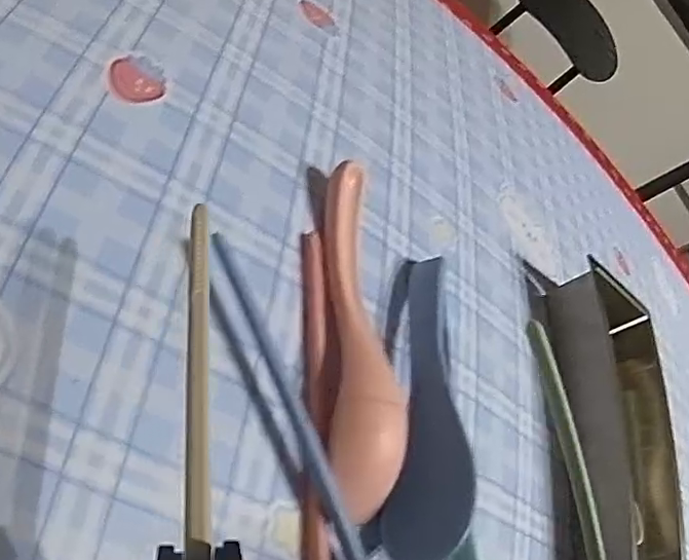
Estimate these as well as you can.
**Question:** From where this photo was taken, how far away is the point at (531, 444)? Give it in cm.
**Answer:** That's 31.5 cm.

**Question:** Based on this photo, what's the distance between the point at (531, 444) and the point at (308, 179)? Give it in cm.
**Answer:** Looks like 17.4 cm.

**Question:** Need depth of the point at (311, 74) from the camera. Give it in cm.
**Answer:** The camera is 32.1 cm from the point at (311, 74).

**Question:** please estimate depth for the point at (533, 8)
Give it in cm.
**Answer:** 111.1 cm or so.

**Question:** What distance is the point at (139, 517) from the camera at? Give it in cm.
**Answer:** 16.0 cm from the camera.

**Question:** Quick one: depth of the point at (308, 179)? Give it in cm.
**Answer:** Looks like 27.7 cm.

